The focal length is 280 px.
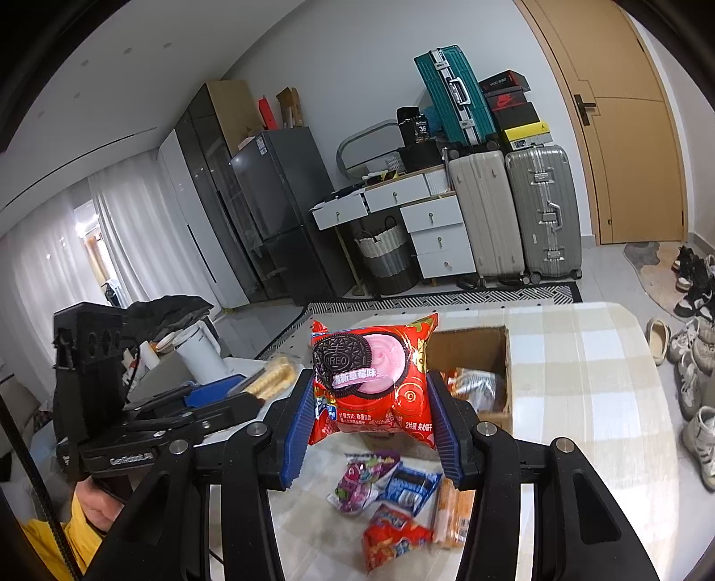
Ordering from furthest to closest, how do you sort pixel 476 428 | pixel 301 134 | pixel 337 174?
pixel 337 174, pixel 301 134, pixel 476 428

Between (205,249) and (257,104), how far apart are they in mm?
2001

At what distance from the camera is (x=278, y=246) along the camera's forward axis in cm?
258.6

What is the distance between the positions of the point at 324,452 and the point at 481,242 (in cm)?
160.1

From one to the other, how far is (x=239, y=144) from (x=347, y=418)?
286.9 centimetres

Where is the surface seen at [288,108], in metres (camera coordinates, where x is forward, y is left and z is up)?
(2.133, 0.826, 2.019)

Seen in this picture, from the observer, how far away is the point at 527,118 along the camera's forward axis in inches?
46.50

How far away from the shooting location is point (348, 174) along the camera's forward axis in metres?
2.44

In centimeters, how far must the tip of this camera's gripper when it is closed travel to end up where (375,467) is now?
26.0

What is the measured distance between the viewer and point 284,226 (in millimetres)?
2404

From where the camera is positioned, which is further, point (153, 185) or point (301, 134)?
point (153, 185)

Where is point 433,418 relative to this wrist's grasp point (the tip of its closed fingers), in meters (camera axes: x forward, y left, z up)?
(-0.033, -0.023, -0.005)

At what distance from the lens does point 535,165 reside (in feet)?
3.86

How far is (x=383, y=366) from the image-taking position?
0.11 m

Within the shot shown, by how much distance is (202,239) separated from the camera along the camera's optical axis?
3.11 metres

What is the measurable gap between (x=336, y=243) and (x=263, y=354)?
1191mm

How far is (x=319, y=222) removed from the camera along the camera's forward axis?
7.226ft

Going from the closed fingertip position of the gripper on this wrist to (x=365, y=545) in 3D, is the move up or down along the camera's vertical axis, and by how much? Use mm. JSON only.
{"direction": "down", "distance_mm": 223}

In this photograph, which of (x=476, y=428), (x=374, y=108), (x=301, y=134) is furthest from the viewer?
(x=301, y=134)

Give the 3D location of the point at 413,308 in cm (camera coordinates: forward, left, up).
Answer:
(191.4, -30.4, 0.3)

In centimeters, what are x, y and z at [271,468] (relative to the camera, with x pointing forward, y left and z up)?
(6.3, 2.7, -4.4)

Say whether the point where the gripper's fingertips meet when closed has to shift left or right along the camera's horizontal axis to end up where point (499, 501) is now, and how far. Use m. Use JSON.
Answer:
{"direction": "right", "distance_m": 0.029}

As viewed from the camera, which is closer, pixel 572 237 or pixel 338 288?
pixel 572 237

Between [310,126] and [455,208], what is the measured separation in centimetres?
182.0

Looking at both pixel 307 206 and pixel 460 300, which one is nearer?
pixel 460 300

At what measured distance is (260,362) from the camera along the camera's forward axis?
1056 mm

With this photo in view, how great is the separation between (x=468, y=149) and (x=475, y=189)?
0.27 metres
